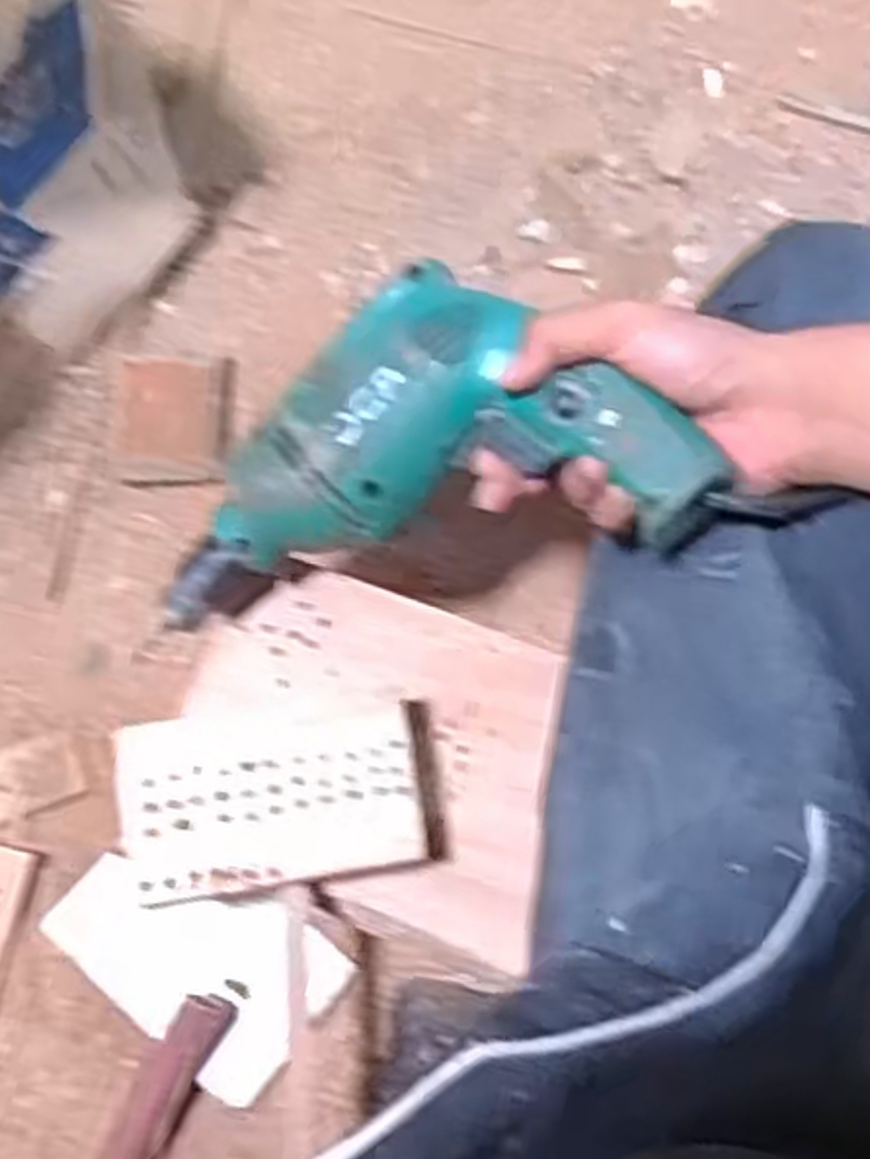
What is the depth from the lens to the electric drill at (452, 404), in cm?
54.0
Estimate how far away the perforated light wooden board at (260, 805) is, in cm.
54.6
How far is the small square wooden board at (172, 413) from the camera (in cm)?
71.8
